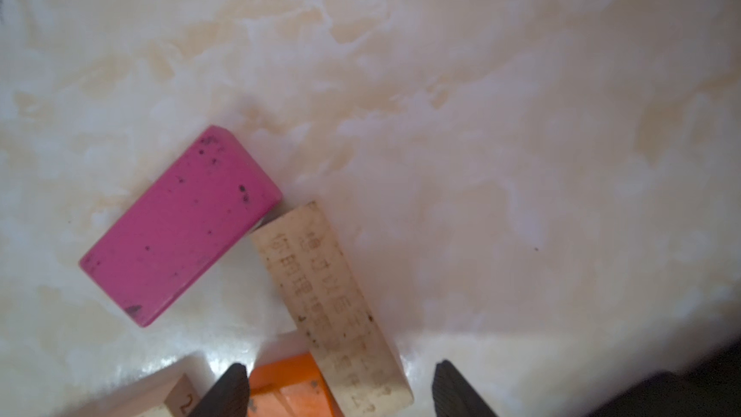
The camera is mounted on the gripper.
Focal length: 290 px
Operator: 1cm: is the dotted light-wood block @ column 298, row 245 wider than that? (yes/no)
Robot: Yes
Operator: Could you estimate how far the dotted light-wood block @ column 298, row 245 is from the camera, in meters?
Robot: About 0.091m
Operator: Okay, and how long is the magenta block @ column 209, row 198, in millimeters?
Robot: About 62mm
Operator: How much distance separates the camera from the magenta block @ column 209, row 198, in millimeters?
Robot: About 88mm
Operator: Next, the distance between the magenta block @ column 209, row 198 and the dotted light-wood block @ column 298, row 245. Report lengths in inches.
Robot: About 1.2in
